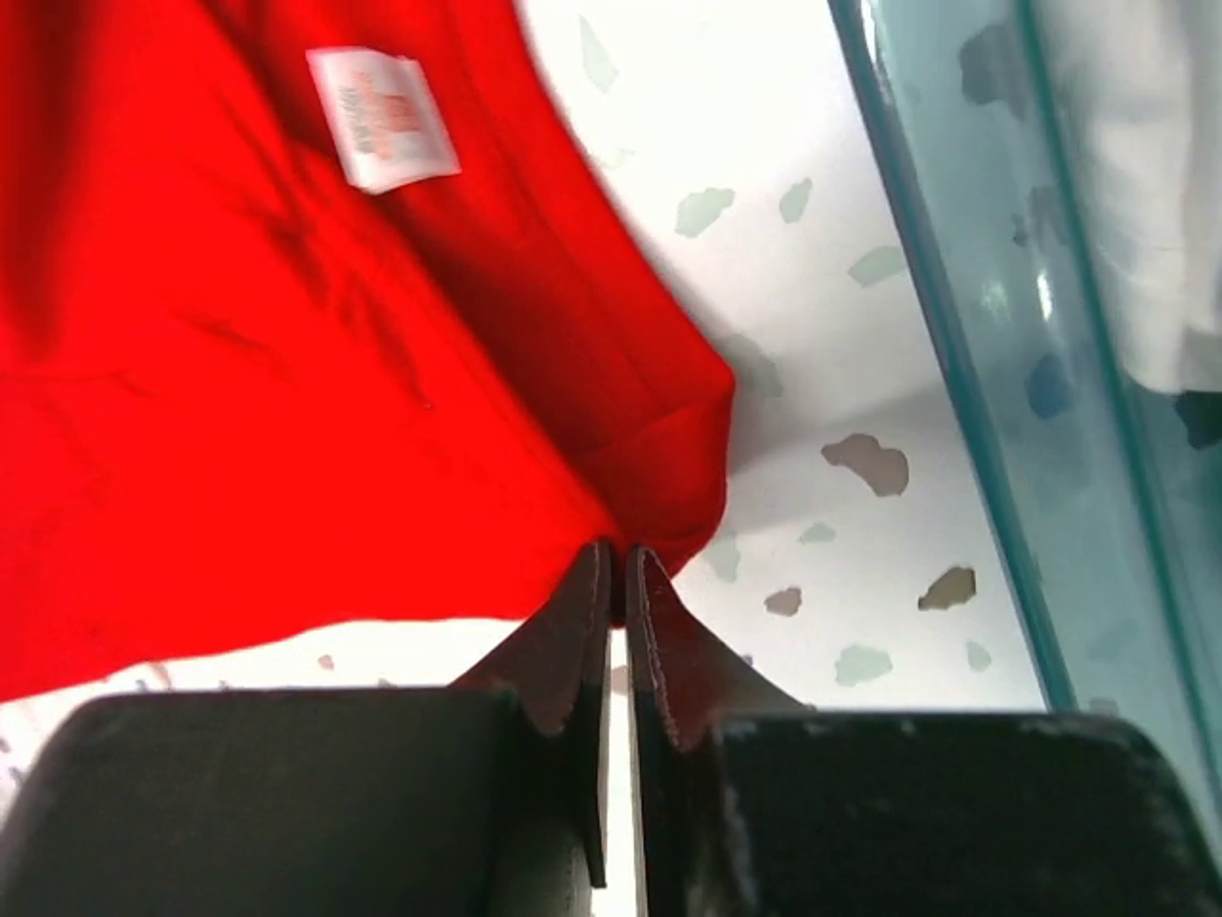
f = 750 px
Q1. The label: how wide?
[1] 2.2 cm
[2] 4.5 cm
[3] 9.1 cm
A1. [1]

